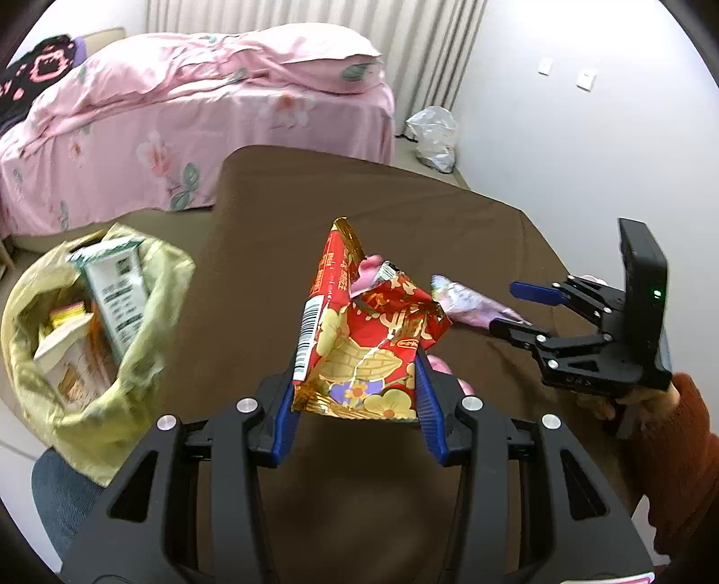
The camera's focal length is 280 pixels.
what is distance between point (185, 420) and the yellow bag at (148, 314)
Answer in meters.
0.087 m.

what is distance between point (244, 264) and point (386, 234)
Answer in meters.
0.148 m.

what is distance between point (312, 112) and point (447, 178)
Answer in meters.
1.477 m.

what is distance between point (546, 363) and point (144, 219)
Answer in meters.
0.814 m.

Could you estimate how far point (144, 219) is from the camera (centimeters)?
54.2 cm.

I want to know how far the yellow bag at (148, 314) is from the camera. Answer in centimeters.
15.9 cm.

